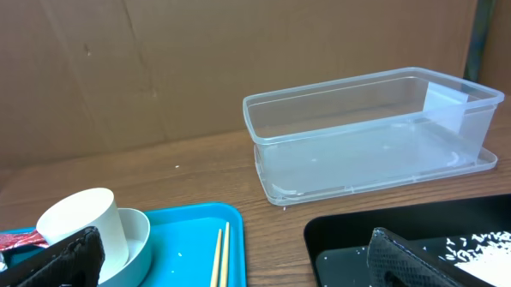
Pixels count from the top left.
With the gripper at the image centre, which of its sides is less likely to bump the cup near <87, 209>, left or right? Return JSON.

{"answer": "right"}

If a rail moved the gripper sideways until it reached the cup near <87, 209>, would it carry the gripper left or right in the camera image? Return JSON.

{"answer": "left"}

